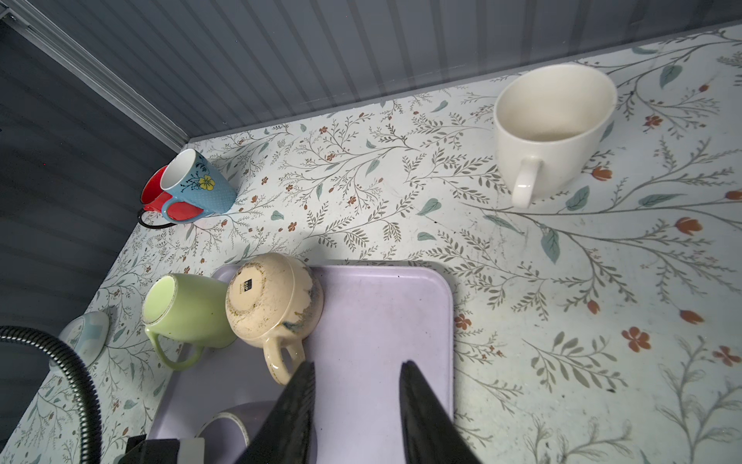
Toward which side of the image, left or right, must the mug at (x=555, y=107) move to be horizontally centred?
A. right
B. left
B
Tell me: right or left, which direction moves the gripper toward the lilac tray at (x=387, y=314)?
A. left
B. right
B
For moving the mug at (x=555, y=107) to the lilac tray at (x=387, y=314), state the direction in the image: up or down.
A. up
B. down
B
